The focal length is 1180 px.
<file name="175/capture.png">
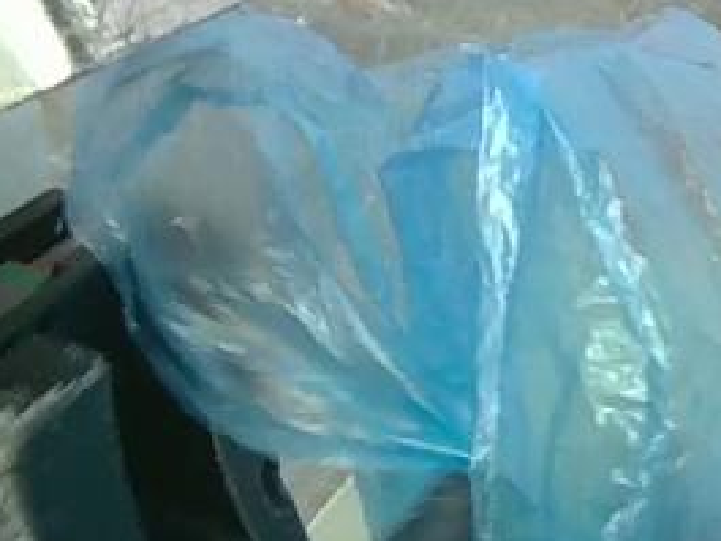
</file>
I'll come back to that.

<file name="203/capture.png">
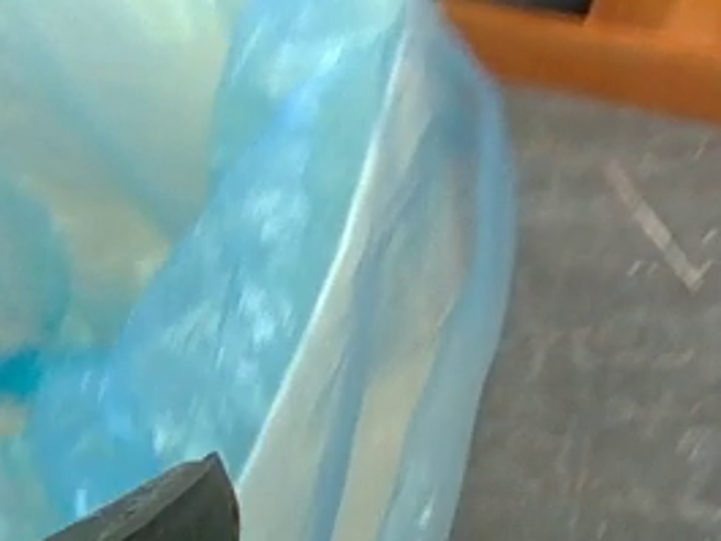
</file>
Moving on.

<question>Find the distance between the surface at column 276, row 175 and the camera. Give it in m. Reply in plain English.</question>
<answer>0.231 m from the camera.</answer>
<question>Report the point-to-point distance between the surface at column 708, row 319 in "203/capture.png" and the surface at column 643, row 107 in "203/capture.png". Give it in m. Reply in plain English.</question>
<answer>They're about 0.101 m apart.</answer>
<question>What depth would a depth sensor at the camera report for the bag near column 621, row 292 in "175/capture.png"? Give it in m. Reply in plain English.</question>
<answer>Around 0.117 m.</answer>
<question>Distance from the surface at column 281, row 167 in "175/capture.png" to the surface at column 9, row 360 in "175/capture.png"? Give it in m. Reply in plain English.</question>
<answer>Roughly 0.039 m.</answer>
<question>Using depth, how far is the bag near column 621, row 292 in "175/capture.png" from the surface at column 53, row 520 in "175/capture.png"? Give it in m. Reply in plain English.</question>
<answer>It's about 0.070 m.</answer>
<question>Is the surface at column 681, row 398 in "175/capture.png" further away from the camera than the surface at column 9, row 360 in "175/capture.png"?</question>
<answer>No.</answer>
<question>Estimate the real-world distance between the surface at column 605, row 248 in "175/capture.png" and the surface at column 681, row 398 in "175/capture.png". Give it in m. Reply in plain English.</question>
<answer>Around 0.018 m, point to point.</answer>
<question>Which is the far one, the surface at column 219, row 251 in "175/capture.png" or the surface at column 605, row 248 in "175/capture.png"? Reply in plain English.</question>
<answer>My answer is the surface at column 219, row 251 in "175/capture.png".</answer>
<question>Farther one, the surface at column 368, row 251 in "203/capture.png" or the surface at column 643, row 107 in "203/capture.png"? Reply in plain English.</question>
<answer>It would be the surface at column 643, row 107 in "203/capture.png".</answer>
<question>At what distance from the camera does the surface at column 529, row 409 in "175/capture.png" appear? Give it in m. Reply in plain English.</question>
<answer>It's about 0.114 m away.</answer>
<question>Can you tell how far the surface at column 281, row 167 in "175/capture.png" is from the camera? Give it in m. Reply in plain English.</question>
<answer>Its depth is about 0.153 m.</answer>
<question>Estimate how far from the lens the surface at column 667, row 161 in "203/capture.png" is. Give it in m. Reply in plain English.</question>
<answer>Looks like 0.495 m.</answer>
